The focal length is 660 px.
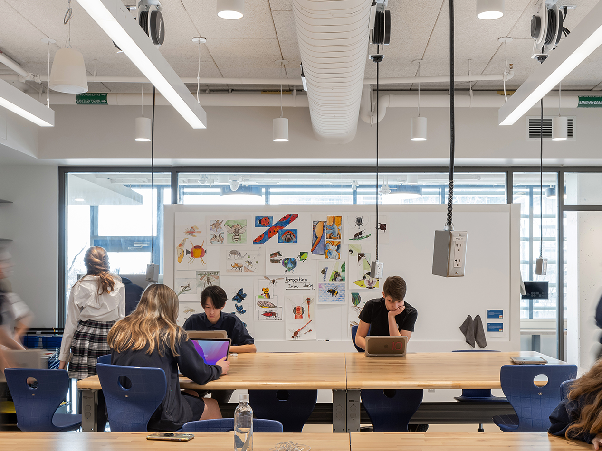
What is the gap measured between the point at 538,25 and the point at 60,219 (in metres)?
5.49

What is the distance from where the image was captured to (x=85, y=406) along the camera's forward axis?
3523mm

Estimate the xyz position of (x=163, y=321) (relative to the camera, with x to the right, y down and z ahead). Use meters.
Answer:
(-0.72, 0.50, 3.51)

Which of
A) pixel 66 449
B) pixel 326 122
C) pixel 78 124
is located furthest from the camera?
pixel 78 124

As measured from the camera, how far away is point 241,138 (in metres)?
7.20

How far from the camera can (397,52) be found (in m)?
5.76

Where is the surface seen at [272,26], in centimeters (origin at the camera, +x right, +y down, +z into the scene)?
(-22, -156, 523)

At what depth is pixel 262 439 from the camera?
230 centimetres

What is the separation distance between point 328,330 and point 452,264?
14.6ft

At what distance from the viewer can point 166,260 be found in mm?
7002

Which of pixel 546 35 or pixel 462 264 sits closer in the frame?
pixel 462 264

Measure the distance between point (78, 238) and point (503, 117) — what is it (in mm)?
5002

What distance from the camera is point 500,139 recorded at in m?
7.08

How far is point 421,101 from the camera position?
6.79m

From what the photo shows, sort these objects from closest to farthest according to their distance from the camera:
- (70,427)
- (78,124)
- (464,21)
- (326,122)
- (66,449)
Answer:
(66,449) < (70,427) < (464,21) < (326,122) < (78,124)

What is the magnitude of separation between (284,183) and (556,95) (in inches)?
122

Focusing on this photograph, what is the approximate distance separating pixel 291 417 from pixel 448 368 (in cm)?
103

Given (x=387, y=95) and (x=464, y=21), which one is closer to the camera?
(x=464, y=21)

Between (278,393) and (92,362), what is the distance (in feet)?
5.95

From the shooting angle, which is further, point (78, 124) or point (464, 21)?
point (78, 124)

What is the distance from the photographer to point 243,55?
5938 mm

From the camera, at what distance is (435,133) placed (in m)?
7.07

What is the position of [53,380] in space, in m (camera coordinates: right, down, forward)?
(-1.43, 0.90, 3.91)
